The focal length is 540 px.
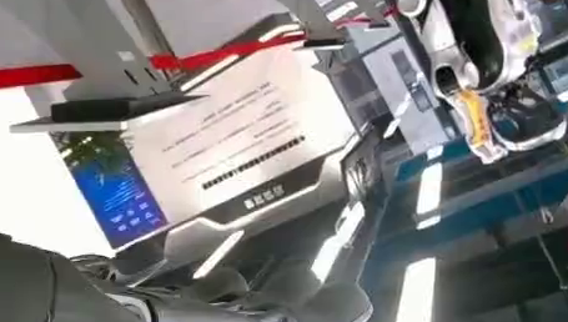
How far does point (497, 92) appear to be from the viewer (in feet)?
6.488

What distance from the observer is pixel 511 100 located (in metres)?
2.006

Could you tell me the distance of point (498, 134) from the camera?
6.575 feet

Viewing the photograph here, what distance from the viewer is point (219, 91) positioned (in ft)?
25.228

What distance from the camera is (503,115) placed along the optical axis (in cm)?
201.6

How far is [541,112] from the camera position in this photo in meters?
1.979
